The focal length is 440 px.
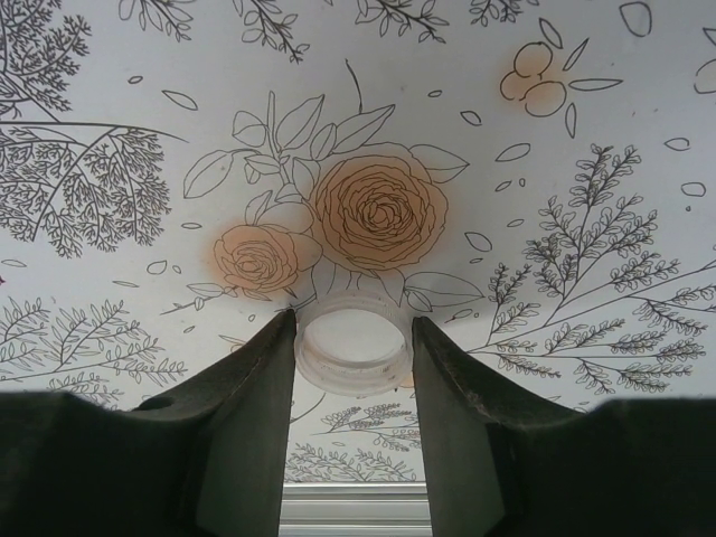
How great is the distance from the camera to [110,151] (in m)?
0.119

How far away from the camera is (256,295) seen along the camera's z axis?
0.483ft

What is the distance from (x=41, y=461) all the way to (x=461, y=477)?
5.7 centimetres

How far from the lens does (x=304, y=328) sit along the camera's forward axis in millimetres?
152

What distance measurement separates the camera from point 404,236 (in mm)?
130

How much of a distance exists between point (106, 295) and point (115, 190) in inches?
1.74

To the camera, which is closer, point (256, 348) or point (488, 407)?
point (488, 407)

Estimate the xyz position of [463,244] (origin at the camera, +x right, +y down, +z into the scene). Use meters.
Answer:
(0.031, -0.007, 0.130)

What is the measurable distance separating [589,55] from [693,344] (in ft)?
0.360

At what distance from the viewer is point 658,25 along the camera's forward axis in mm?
94

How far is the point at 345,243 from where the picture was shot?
13.3 cm

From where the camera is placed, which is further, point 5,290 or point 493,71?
point 5,290

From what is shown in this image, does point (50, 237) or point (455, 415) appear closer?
point (455, 415)

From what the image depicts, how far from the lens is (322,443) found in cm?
19.9

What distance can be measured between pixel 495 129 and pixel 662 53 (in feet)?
0.126

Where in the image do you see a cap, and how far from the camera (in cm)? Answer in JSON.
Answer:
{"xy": [352, 349], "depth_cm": 15.7}

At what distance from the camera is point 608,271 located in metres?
0.133

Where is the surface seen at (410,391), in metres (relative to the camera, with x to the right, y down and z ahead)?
(0.019, 0.049, 0.172)
